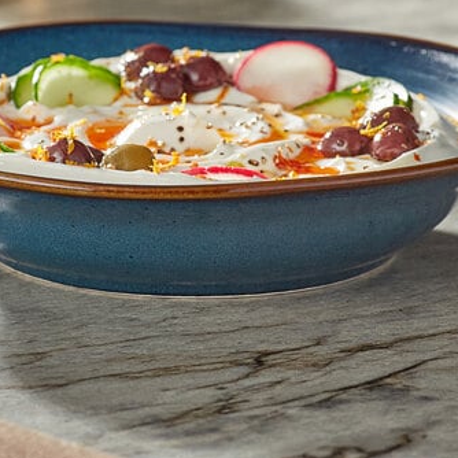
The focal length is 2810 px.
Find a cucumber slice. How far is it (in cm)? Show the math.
Pixel: (359, 99)
Endpoints: (295, 110), (407, 91)
Size in the image = √((407 - 295)² + (110 - 91)²) = 114 px
Actual size ≈ 3.3 cm
Depth = focal length · actual size / size in the image = 2810 · 3.3 / 114 = 81.3 cm
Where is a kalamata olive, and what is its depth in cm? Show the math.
Pixel: (73, 152)
Endpoints: (47, 148), (102, 157)
Size in the image = √((102 - 47)² + (157 - 148)²) = 56 px
Actual size ≈ 1.5 cm
Depth = focal length · actual size / size in the image = 2810 · 1.5 / 56 = 75.3 cm
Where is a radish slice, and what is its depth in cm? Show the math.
Pixel: (287, 73)
Endpoints: (233, 74), (336, 71)
Size in the image = √((336 - 233)² + (74 - 71)²) = 103 px
Actual size ≈ 3.0 cm
Depth = focal length · actual size / size in the image = 2810 · 3.0 / 103 = 81.8 cm
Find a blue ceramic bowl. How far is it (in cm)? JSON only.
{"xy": [192, 214], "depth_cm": 72.5}
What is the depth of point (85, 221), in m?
0.73
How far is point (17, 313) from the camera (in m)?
0.77
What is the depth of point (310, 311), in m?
0.77
